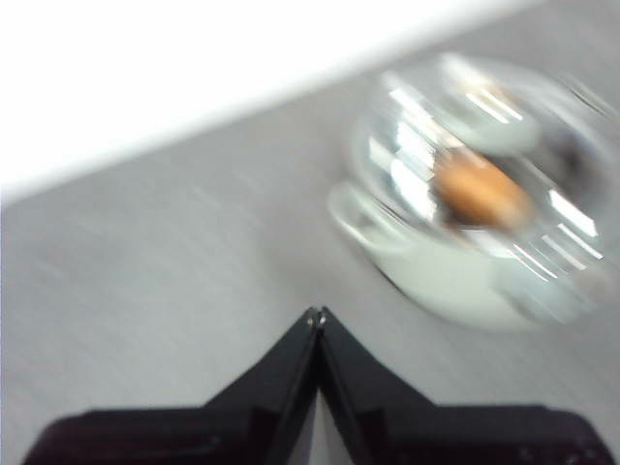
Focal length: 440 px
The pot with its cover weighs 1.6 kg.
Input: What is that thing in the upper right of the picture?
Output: It looks like a pale cooking pot with a see-through lid.
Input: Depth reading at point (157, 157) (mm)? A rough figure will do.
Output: About 720 millimetres.
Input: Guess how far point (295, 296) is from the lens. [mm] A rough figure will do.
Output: Estimated at 514 millimetres.
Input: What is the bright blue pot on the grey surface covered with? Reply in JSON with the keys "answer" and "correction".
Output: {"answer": "a clear, see-through lid", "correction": "the pot is whitish, not bright blue"}
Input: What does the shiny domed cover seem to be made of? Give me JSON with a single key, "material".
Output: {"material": "glass or clear plastic"}
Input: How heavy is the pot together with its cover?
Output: The pot with its cover weighs 1.6 kg.
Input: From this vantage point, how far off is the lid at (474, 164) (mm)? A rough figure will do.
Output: 467 millimetres from the camera.
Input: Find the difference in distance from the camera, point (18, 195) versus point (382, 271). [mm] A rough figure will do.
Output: by 209 millimetres
